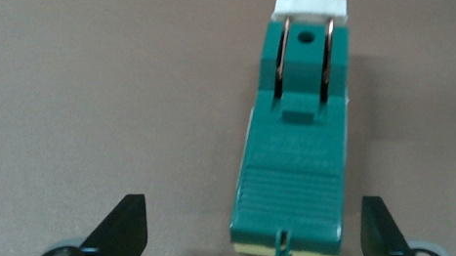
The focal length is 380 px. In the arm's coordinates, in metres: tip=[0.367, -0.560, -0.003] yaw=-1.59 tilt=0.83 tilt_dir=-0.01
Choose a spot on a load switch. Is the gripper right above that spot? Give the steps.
Load switch: at (299, 149)
Spot straight below the gripper: (253, 218)
Offset right in the image ≈ 0.021 m
Offset up in the image ≈ 0.020 m
Image right, in the arm's axes = (cos(yaw), sin(yaw)) = (cos(-1.59), sin(-1.59)) = (-0.019, -1.000)
Image up, in the arm's axes = (-sin(yaw), cos(yaw)) = (1.000, -0.019)
Move = offset right · image right + offset up · image up = 0.021 · (-0.019, -1.000) + 0.020 · (1.000, -0.019) = (0.020, -0.021) m
New position = tip + move = (0.367, -0.560) + (0.020, -0.021) = (0.387, -0.581) m
Distance to move = √(0.020² + (-0.021)²) = 0.029 m
Lined up (within 0.02 m)? 0.029 ≥ 0.02, so no
